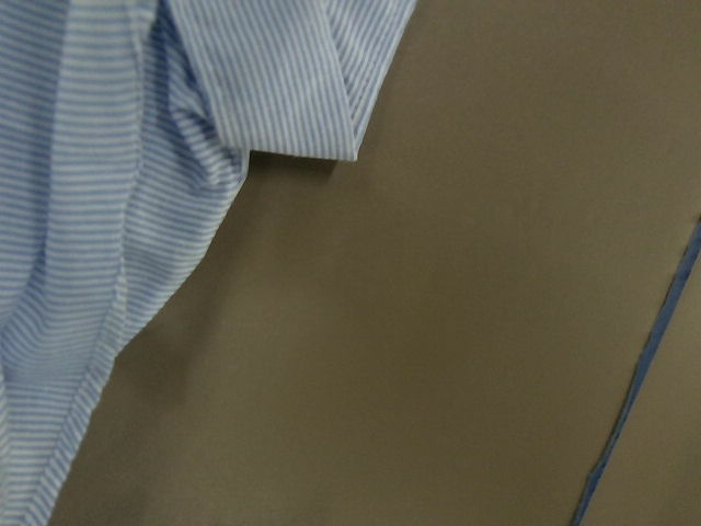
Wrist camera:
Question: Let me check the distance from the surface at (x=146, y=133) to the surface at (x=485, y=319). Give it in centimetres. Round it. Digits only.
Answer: 15

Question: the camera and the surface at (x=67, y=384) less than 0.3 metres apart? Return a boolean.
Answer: true

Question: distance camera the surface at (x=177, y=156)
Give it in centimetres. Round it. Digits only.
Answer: 16

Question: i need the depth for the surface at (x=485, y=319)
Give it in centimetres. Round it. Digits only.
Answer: 22

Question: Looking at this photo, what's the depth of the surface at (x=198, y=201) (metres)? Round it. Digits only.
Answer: 0.17

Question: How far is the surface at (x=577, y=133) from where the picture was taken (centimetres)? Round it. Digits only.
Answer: 22

